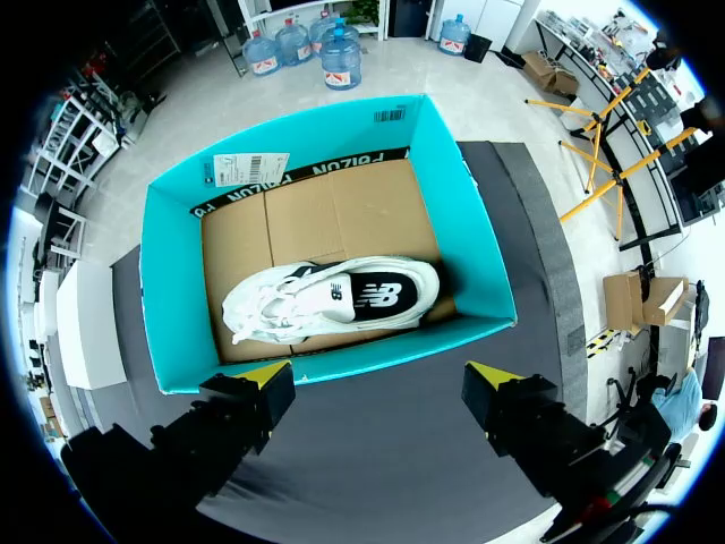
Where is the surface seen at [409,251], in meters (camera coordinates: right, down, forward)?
(0.044, -0.041, 0.350)

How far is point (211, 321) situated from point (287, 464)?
28.2 cm

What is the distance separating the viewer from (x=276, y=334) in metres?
0.261

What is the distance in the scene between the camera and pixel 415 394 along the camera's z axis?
33.0 cm

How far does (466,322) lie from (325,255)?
0.715ft

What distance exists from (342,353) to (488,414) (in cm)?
22.7

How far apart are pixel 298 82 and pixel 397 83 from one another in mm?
765

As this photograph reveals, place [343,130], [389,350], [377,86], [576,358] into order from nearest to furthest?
[389,350]
[343,130]
[576,358]
[377,86]

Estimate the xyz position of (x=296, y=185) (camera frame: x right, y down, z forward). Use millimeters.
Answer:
(-139, -156, 358)

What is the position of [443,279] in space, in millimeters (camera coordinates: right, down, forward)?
(94, 1, 344)

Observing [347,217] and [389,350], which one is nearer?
[389,350]

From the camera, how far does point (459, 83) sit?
1356mm

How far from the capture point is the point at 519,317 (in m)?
0.351

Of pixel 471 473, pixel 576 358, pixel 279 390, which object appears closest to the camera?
pixel 279 390

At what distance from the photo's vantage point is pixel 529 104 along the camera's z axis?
1.371 m

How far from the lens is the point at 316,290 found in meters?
0.253

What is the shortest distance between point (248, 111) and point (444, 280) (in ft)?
6.189

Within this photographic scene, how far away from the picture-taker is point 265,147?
25.1 centimetres

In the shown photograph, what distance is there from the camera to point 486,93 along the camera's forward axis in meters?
1.354

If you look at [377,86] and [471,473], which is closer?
[471,473]

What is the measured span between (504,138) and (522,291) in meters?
1.502

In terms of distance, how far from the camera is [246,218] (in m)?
0.347
